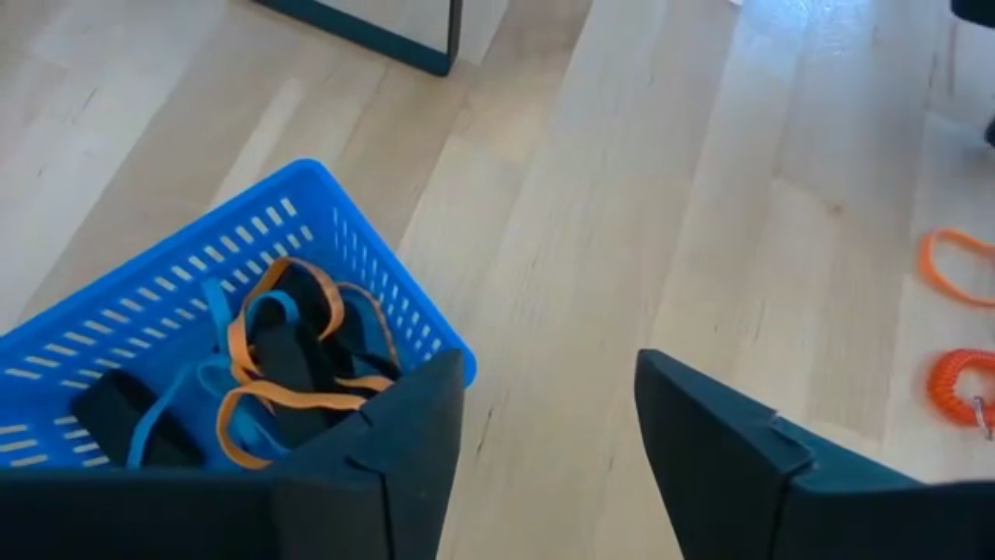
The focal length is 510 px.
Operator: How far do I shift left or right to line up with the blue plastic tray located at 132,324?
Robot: Should be 16.1 cm left.
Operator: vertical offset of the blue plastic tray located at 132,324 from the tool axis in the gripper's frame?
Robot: Move the gripper 2.9 cm down.
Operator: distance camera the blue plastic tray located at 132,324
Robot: Around 20.3 cm.
